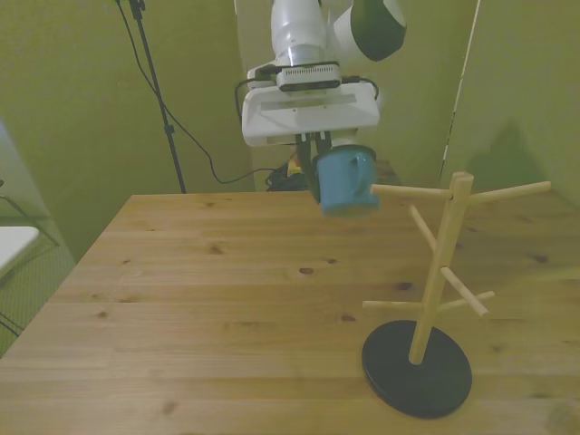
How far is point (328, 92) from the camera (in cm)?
51.8
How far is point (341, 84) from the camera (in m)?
0.52
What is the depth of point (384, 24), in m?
0.52
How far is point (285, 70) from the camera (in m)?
0.50
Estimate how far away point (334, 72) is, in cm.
59.1
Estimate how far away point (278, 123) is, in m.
0.50
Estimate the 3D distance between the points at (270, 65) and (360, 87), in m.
0.13
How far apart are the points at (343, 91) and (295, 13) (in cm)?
13.9
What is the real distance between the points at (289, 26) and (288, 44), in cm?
3.3
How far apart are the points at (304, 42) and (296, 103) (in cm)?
9.1
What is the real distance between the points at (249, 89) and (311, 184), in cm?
16.6
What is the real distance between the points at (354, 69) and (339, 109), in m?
0.12
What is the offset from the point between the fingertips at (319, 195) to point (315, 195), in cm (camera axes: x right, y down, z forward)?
-0.5, 0.0, -0.1
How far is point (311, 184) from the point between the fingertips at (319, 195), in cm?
2.0
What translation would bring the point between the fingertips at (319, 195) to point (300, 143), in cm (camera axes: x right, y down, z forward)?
-2.6, -7.3, 1.2
